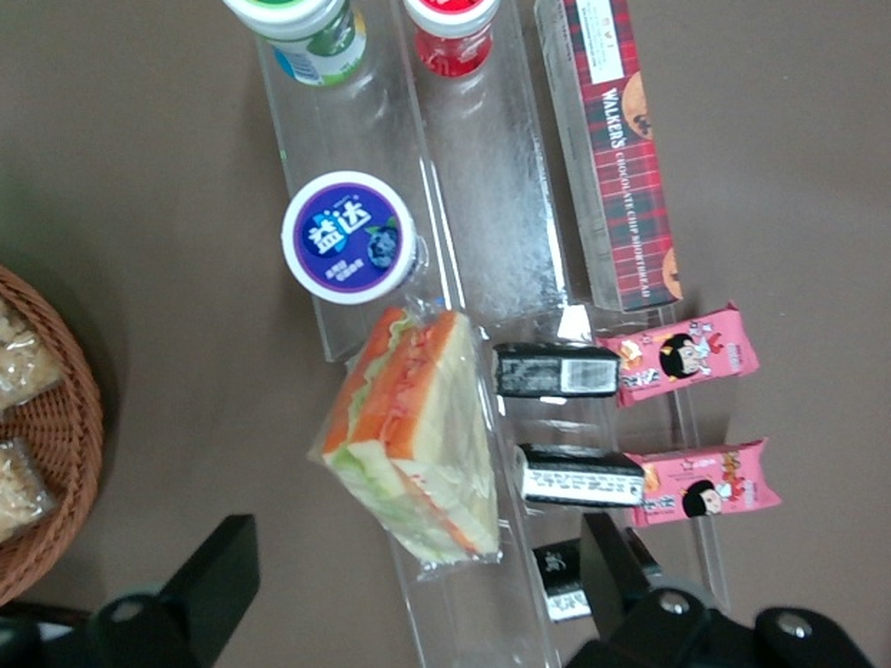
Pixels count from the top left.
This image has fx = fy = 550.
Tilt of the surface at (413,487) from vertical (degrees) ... 43°
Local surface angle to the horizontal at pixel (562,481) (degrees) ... 4°
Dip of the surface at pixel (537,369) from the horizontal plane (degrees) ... 3°
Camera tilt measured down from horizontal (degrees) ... 85°
